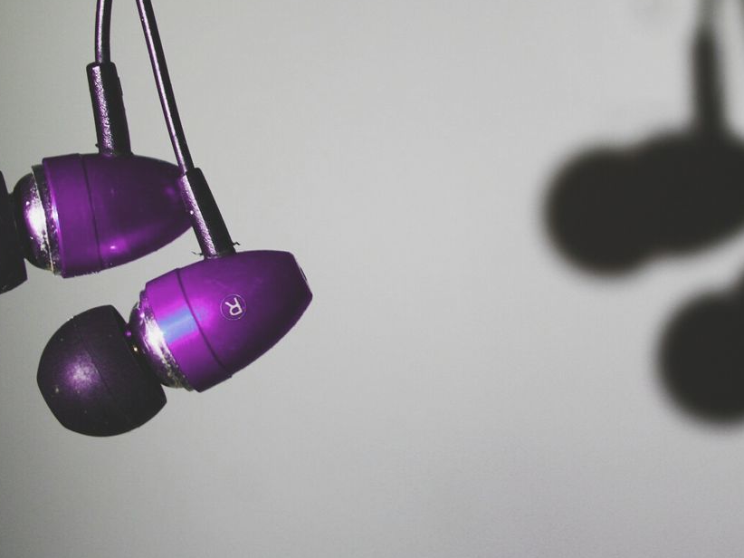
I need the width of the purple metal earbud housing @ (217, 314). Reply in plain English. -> Something like 1.0cm.
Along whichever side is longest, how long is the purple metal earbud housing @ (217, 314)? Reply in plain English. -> around 1.6cm
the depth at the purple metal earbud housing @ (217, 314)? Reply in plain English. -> About 6.8cm from the camera.
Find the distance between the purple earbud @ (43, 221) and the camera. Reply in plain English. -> 6.9cm or so.
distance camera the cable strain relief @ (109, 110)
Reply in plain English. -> Approximately 7.3cm.
